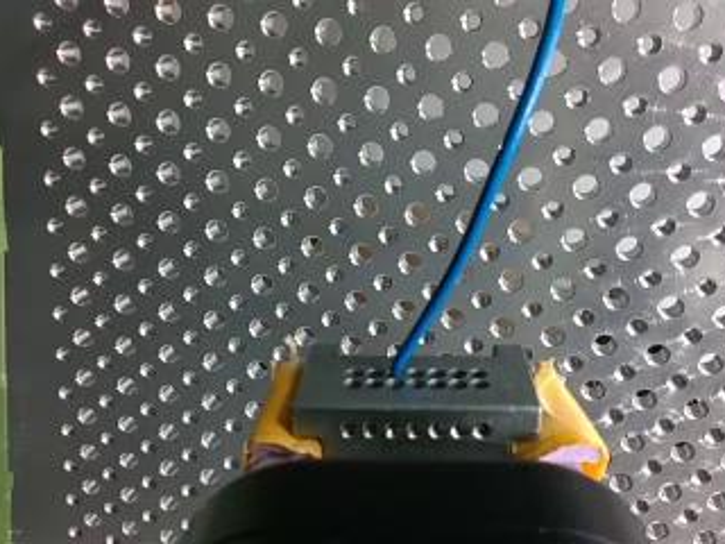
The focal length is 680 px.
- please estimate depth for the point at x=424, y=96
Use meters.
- 0.247m
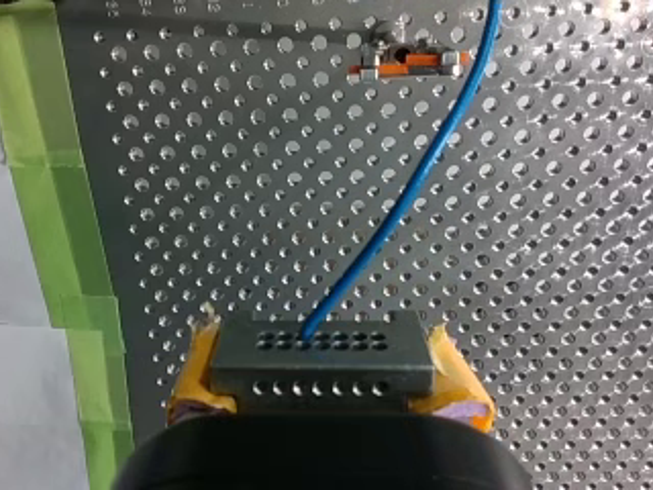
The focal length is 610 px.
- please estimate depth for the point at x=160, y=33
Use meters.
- 0.364m
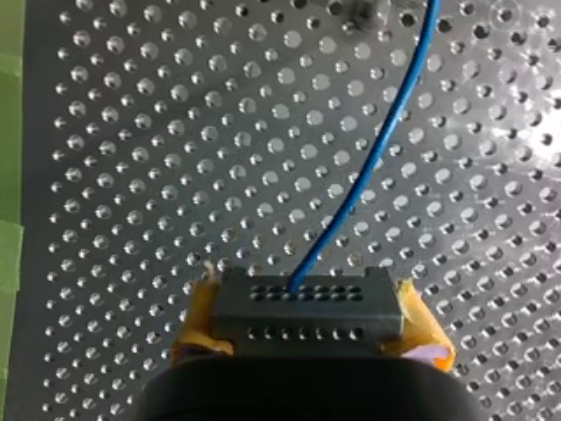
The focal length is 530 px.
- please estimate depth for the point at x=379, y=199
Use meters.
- 0.312m
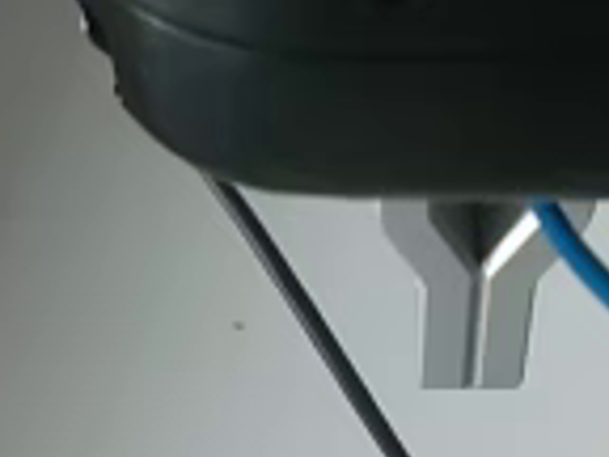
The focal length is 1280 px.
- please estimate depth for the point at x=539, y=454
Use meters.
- 1.075m
